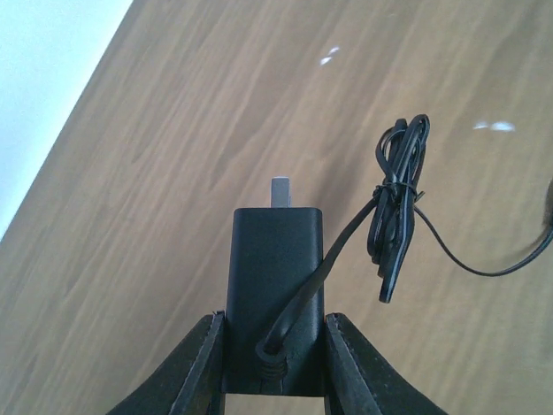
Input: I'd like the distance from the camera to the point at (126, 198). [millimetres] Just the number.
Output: 292
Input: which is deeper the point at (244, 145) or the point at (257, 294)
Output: point at (244, 145)
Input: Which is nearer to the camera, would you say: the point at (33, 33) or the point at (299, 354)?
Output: point at (299, 354)
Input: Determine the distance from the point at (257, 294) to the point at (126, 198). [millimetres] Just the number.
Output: 240
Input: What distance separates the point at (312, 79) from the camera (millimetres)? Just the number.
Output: 251
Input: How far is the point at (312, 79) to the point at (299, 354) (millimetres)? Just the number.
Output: 214
